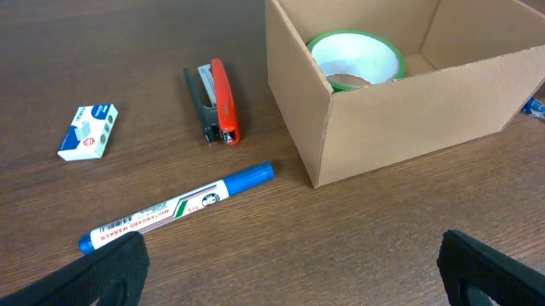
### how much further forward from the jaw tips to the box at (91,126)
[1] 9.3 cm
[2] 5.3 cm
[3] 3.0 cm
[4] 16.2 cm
4

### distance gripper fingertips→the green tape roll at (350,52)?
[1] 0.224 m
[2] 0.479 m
1

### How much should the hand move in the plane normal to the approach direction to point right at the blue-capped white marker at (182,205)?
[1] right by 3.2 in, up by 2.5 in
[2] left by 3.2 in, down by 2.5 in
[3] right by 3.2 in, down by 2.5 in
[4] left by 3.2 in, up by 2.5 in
2

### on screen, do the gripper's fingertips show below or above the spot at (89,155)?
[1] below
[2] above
1

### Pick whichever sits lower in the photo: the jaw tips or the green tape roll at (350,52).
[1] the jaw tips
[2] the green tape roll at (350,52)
1

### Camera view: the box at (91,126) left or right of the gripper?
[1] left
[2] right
1

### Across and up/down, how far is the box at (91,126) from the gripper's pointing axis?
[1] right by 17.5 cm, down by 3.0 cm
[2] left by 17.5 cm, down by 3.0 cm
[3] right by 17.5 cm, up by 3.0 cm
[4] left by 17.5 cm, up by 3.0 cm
2

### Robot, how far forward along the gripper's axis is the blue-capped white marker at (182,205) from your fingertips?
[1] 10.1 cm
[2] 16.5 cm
1

